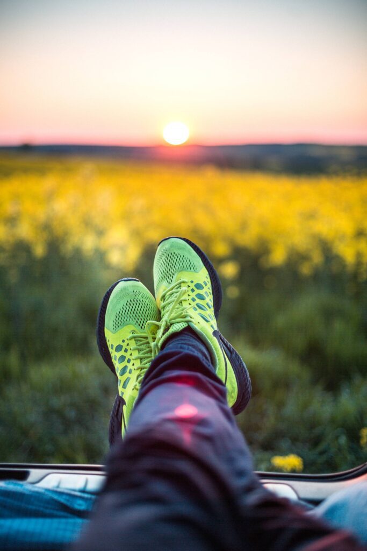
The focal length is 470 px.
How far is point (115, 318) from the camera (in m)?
0.711
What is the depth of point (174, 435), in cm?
40.5
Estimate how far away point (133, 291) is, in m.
0.730
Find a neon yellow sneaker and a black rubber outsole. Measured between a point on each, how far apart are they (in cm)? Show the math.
Neon yellow sneaker: pixel (196, 311), depth ≈ 68.5 cm
Black rubber outsole: pixel (225, 345), depth ≈ 68.7 cm
Offset in the image plane ≈ 6.5 cm
Depth offset = 68.7 - 68.5 = 0.2 cm
Total distance = sqrt(offset in the image plane^2 + depth offset^2) = sqrt(6.5^2 + 0.2^2) = 6.5 cm
